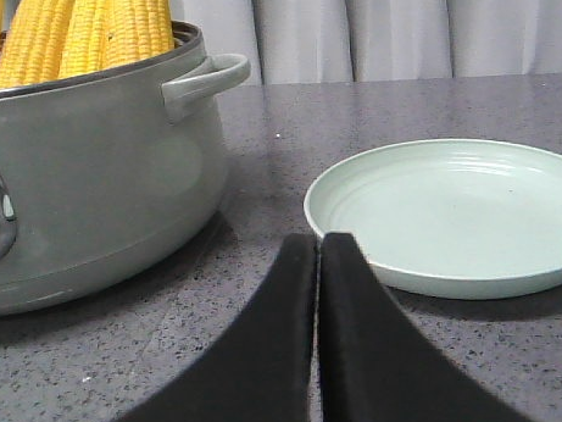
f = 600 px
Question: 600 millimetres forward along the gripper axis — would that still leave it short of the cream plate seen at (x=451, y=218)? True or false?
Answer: false

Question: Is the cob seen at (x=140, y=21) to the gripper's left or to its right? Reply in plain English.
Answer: For alignment with the cob seen at (x=140, y=21), the direction of travel is left.

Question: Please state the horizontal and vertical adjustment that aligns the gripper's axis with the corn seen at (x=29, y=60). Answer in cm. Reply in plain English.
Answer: To line the gripper up with the corn seen at (x=29, y=60) in its own frame, it should move 20 centimetres left and 4 centimetres down.

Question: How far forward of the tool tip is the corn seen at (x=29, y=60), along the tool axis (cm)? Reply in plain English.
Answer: The forward distance from the fingertips along the gripper's pointing direction to the corn seen at (x=29, y=60) is 33 centimetres.

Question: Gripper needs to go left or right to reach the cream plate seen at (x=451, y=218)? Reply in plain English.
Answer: The cream plate seen at (x=451, y=218) is positioned to the gripper's right.

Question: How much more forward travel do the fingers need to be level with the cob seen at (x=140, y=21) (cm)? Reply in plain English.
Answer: Moving straight along its axis, the tool tip reaches the level of the cob seen at (x=140, y=21) after 31 centimetres.

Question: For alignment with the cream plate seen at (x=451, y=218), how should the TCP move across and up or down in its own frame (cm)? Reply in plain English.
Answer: The in-plane displacement from the gripper axis to the cream plate seen at (x=451, y=218) amounts to 9 centimetres right and 13 centimetres down.

